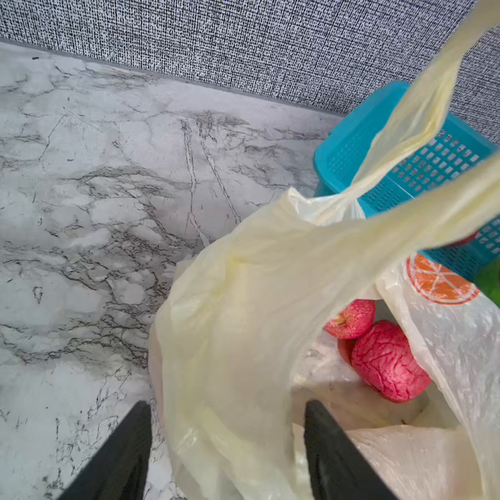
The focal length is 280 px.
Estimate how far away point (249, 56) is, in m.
0.450
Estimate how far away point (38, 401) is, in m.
0.222
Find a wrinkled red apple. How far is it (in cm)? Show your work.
Pixel: (352, 321)
Endpoints: (334, 336), (374, 303)
Apparent size = √((374 - 334)² + (336 - 303)²) = 52 px
True size ≈ 5.0 cm
Depth = focal length · true size / apparent size = 280 · 5.0 / 52 = 26.9 cm
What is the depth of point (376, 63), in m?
0.470
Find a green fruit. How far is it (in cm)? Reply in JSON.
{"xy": [485, 278], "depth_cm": 36.6}
